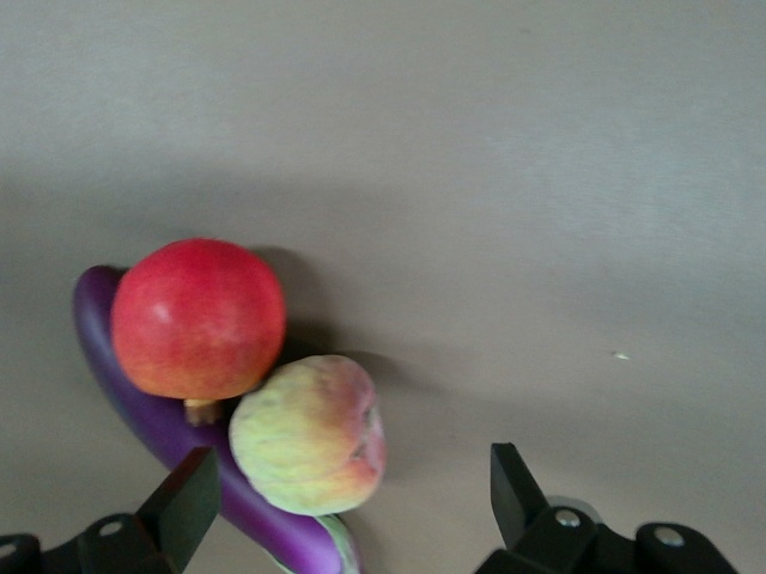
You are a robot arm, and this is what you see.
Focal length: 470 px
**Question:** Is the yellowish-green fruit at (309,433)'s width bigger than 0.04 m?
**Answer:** Yes.

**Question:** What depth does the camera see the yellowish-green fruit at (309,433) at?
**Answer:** 19.7 cm.

